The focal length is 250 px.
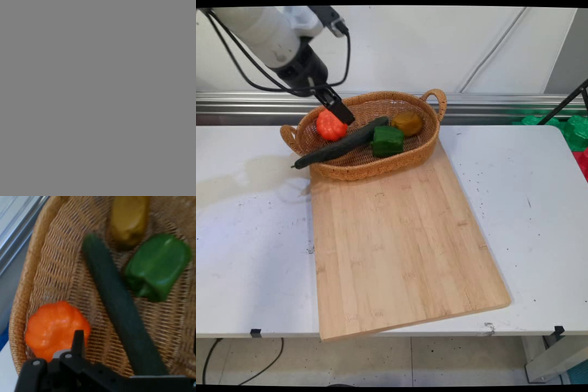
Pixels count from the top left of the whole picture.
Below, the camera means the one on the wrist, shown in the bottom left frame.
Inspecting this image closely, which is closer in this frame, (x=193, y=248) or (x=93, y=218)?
(x=193, y=248)

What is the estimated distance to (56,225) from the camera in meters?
0.364

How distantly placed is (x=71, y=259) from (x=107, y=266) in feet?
0.254

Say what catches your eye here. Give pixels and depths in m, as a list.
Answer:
- orange vegetable [53, 328]: 0.293 m
- green pepper [159, 266]: 0.300 m
- cucumber [118, 306]: 0.305 m

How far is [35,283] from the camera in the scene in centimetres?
33.9

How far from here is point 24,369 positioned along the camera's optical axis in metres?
0.116

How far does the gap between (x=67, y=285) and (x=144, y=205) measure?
15.6 centimetres

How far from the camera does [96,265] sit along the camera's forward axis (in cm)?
33.6

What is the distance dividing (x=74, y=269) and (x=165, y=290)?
147 mm

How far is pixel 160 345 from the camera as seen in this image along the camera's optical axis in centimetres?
33.7

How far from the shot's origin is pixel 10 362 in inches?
14.92

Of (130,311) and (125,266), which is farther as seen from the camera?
(125,266)

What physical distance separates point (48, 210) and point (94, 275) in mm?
111

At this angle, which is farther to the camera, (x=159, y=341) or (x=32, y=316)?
(x=159, y=341)

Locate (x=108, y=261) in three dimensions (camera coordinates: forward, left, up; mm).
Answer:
(334, -14, 44)

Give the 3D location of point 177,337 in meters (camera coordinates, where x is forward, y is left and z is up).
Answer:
(0.336, -0.106, -0.058)

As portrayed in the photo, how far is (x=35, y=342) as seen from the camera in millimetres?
294

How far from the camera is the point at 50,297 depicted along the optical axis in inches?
14.37
